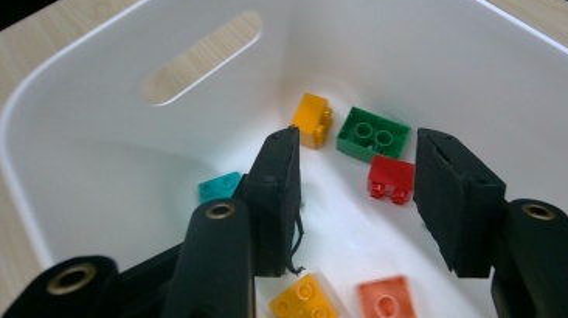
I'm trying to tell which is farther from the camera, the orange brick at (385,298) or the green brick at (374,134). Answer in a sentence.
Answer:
Seen from the camera, of the orange brick at (385,298) and the green brick at (374,134) the further one is the green brick.
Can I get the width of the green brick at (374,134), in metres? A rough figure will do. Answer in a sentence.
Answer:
The real-world width of the green brick at (374,134) is close to 0.05 m.
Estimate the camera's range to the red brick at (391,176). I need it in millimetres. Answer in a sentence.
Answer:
The camera sees the red brick at (391,176) at a depth of 227 mm.
